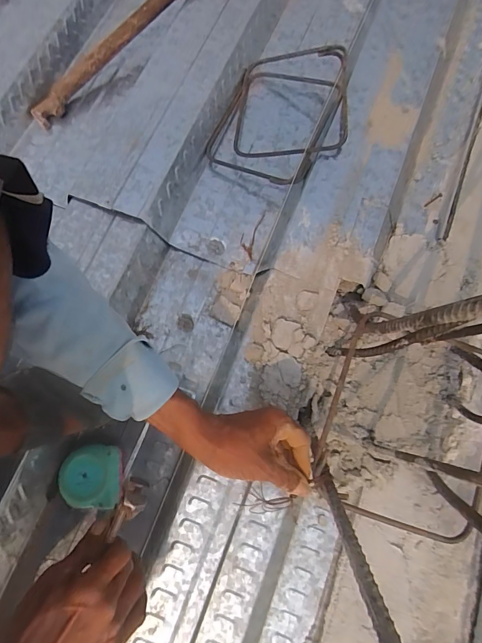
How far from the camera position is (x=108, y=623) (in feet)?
1.022

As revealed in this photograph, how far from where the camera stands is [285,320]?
0.508 metres

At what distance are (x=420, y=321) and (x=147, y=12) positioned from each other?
74.7 cm

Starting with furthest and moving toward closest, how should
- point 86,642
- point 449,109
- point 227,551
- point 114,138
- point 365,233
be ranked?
point 449,109 → point 114,138 → point 365,233 → point 227,551 → point 86,642

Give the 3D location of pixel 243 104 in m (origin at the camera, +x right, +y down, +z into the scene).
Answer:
(0.006, -0.389, 0.683)

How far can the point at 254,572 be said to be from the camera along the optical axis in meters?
0.425

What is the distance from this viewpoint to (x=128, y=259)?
54.8 cm

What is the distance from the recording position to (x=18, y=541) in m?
0.471

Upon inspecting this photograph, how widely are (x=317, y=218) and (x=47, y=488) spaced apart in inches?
21.11

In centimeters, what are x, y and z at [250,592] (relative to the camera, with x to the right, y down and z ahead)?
(1.1, 31.6, 41.8)

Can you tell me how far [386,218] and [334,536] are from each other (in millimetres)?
465

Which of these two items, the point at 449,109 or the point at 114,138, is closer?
the point at 114,138

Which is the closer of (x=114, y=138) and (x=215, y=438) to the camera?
(x=215, y=438)

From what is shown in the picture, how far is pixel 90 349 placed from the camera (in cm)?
33.2

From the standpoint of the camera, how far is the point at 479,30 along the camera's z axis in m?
0.728

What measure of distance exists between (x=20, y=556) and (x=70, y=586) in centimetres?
22.7

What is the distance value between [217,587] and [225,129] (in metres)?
0.687

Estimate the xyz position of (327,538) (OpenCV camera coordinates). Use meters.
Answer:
(0.117, 0.290, 0.484)

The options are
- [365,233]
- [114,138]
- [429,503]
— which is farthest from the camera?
[114,138]

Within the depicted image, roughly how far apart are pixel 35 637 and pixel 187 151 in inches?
24.27

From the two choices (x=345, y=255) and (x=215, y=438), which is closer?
(x=215, y=438)

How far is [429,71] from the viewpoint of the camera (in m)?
0.654

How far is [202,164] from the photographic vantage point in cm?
64.3
